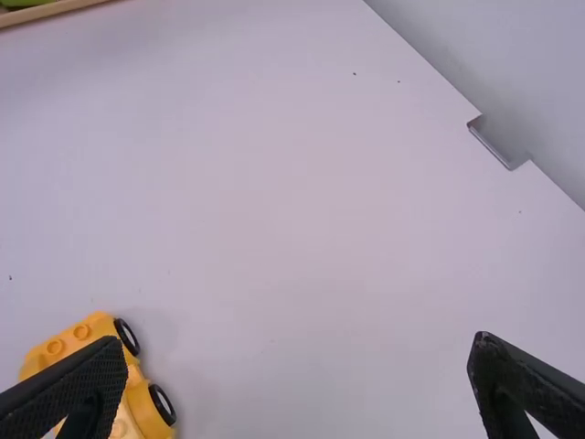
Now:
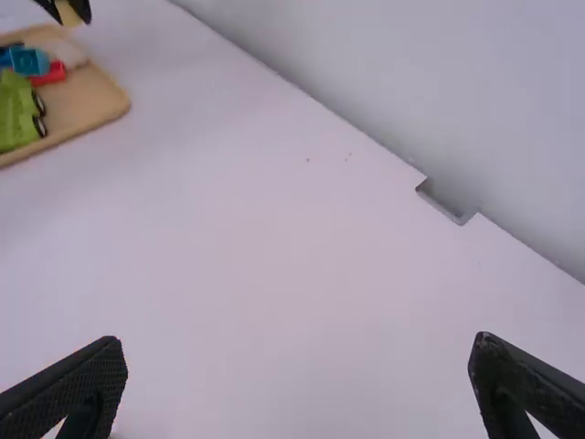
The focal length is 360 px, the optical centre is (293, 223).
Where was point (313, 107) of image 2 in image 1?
[368, 17]
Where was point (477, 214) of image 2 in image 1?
[528, 162]
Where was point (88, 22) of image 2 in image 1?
out of view
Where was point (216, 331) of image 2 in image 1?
[238, 236]
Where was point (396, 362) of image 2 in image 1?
[420, 295]
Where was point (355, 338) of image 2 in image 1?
[381, 266]
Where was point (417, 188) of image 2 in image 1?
[468, 124]
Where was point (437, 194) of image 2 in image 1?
[487, 135]
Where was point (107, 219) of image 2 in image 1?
[132, 103]
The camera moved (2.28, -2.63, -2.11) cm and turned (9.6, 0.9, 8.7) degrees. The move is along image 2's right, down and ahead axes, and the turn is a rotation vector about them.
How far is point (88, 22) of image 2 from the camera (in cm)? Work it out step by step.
In image 1: out of view, so can't triangulate
Depth ≈ 39.8 cm
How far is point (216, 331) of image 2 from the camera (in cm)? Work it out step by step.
In image 1: (238, 236)
Lens distortion: small
With the camera's turn undone = (238, 236) rotated by (-9.6, -0.9, -8.7) degrees = (238, 306)
Disparity in y = 306 - 331 = -25 px
Pixels from centre = 306 - 223 = 83 px
Depth = (focal length × move down - pixels from centre × move ahead) / disparity = (360 × (-2.63) - 83 × (-2.11)) / (-25) = (-946.8 - (-175.13)) / (-25) = -771.67 / (-25) = 30.9 cm
